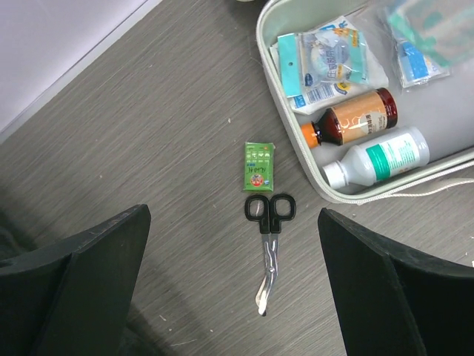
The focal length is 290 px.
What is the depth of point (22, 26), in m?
0.366
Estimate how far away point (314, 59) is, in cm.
31.9
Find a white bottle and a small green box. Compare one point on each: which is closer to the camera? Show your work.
White bottle: at (401, 151), depth ≈ 28.3 cm
Small green box: at (259, 153), depth ≈ 34.8 cm
Depths: 28.3 < 34.8
Answer: white bottle
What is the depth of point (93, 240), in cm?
9.5
